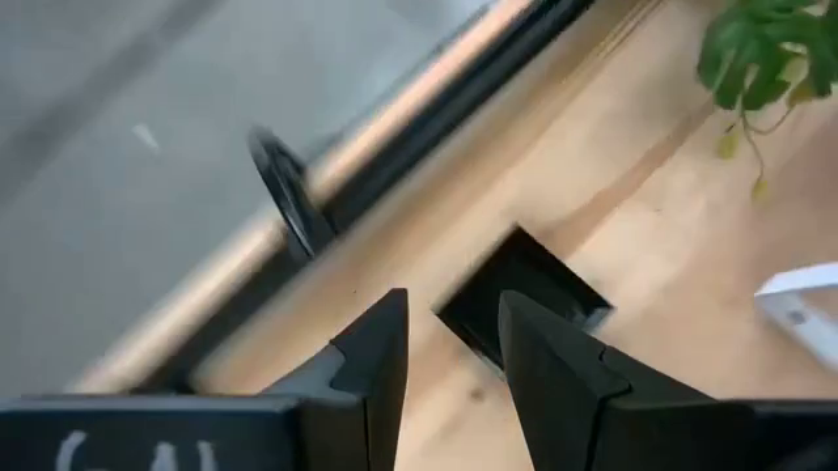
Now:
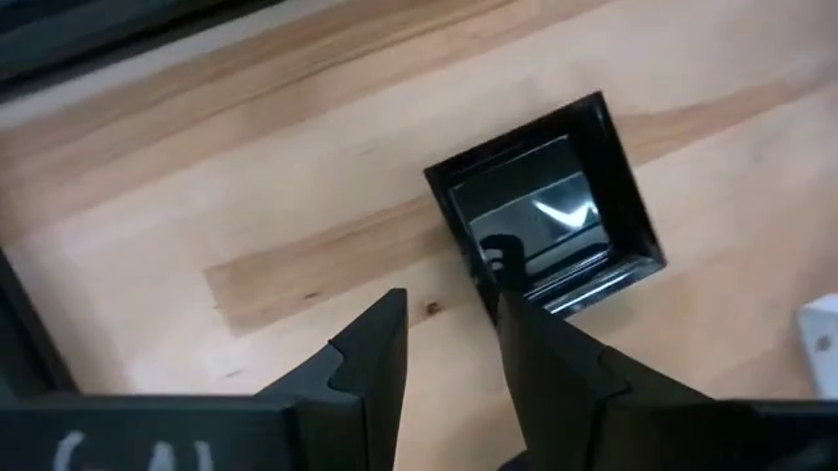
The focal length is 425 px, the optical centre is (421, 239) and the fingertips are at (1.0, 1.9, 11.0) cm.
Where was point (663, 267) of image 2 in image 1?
[616, 311]
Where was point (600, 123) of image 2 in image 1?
[529, 242]
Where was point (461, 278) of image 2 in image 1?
[487, 371]
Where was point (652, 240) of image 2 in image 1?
[597, 296]
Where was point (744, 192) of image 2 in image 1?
[660, 236]
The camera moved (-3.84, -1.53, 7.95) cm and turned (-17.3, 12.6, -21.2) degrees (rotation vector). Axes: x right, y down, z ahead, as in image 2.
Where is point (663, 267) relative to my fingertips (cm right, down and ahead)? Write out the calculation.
Match in image 1: (616, 311)
Lens distortion: small
With the camera's turn undone = (616, 311) rotated by (17.3, -12.6, 21.2) degrees = (497, 227)
Shift in x = 497 - 663 = -166 px
Pixels from centre = 497 - 421 = 76 px
Depth = (focal length · move right - pixels from centre · move ahead) / shift = (425 · (-3.84) - 76 · 7.95) / (-166) = (-1632 - 604.2) / (-166) = -2236.2 / (-166) = 13.5 cm
Right of the camera = (x - centre x) · depth / focal length = (663 - 421) · 13.5 / 425 = 7.7 cm
Down from the camera = (y - centre y) · depth / focal length = (267 - 239) · 13.5 / 425 = 0.9 cm
From the fingertips = (right, down, depth) - fingertips = (7.7, 0.9, 13.5) - (1.0, 1.9, 11.0) = (6.7, -1.0, 2.5) cm
Would closing now pinch that exact spot? no
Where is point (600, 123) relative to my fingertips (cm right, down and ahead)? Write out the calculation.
Match in image 1: (529, 242)
Lens distortion: small
With the camera's turn undone = (529, 242) rotated by (17.3, -12.6, 21.2) degrees = (452, 137)
Shift in x = 452 - 600 = -148 px
Pixels from centre = 452 - 421 = 31 px
Depth = (focal length · move right - pixels from centre · move ahead) / shift = (425 · (-3.84) - 31 · 7.95) / (-148) = (-1632 - 246.45) / (-148) = -1878.45 / (-148) = 12.7 cm
Right of the camera = (x - centre x) · depth / focal length = (600 - 421) · 12.7 / 425 = 5.3 cm
Down from the camera = (y - centre y) · depth / focal length = (123 - 239) · 12.7 / 425 = -3.5 cm
From the fingertips = (right, down, depth) - fingertips = (5.3, -3.5, 12.7) - (1.0, 1.9, 11.0) = (4.3, -5.4, 1.7) cm
Would closing now pinch that exact spot? no
